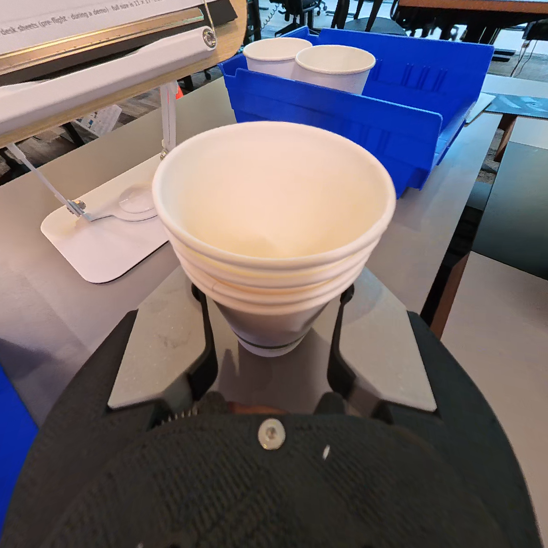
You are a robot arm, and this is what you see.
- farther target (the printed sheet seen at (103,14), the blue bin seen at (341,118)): the blue bin
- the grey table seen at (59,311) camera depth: 9 inches
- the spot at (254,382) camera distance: 7 inches
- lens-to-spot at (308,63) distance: 10 inches
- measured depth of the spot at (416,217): 11 inches
